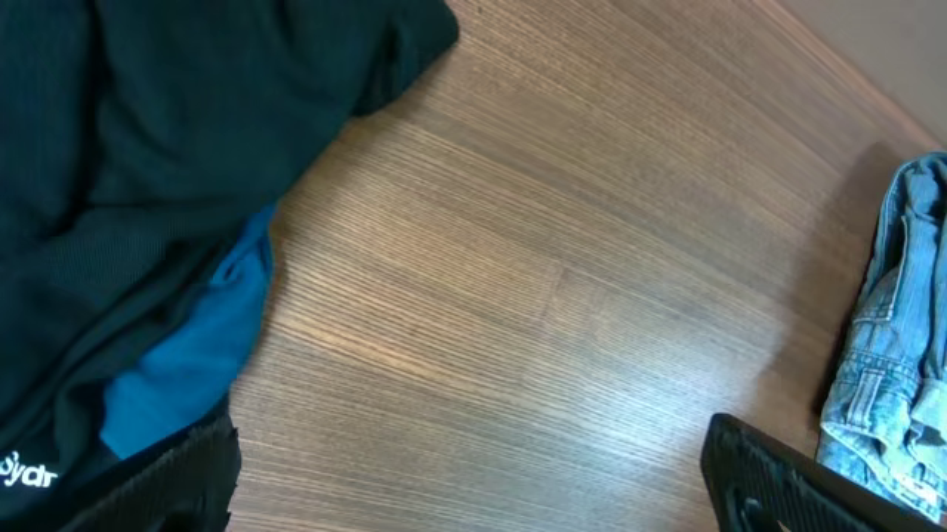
Q: Tell me the up/down offset of the black garment at (179, 101) relative to the end effector's line of sight in the wrist image. Measure in cm.
A: Up 5.0 cm
Q: do i go right to grab the royal-blue garment at (169, 390)?
A: No
Q: The black garment at (179, 101), left of the hand or right of it?
A: Left
Q: At what distance from the camera does the royal-blue garment at (169, 390) appear, in cm?
A: About 20.7 cm
Q: Determine the left-right offset of the denim shorts at (882, 445) from the fingertips. Measure in cm.
A: Right 32.7 cm
Q: Along the approach vector, what's the offset from the TCP to the black garment at (179, 101), in cm?
A: About 11.7 cm
